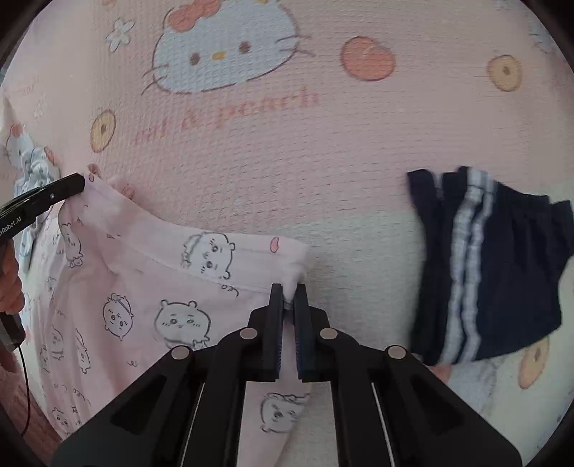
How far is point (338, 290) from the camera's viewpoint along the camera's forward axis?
147 mm

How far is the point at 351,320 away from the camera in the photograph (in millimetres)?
136

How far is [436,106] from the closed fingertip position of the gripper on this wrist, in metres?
0.260

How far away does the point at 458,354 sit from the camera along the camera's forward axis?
10.9 centimetres

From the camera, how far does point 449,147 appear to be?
0.170 metres

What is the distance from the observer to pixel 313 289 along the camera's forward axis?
0.491 feet

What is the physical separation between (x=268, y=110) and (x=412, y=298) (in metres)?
0.208

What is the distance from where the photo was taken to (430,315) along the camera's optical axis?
119mm

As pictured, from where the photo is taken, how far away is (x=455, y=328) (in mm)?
111

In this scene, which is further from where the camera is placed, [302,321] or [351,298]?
[351,298]

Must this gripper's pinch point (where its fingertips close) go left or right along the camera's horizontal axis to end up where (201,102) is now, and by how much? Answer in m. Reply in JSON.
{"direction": "left", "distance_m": 0.092}

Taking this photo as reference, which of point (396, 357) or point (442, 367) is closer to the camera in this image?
point (396, 357)

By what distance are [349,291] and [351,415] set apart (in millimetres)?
105

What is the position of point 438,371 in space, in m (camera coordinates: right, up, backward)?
(0.115, -0.102, -0.113)

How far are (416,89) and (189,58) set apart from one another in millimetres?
271

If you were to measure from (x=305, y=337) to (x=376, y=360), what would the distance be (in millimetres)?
30

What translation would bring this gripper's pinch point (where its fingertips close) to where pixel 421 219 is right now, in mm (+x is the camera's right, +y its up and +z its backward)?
(103, 48, -17)

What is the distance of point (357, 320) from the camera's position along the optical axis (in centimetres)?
13.5

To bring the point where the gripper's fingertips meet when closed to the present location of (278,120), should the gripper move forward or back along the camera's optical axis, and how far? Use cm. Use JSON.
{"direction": "forward", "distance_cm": 6.3}

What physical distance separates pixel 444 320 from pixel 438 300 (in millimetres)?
16

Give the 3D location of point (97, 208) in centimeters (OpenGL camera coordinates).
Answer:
(-16.9, 2.4, -14.3)

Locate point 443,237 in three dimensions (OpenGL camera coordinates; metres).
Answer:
(0.113, -0.002, -0.129)

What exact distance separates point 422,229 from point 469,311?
7.5cm

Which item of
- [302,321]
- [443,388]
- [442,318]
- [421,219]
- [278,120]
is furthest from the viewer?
[278,120]

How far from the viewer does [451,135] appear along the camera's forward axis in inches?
6.80

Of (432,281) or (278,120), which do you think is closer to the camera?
(432,281)

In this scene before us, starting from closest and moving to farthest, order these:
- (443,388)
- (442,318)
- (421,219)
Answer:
(443,388)
(442,318)
(421,219)
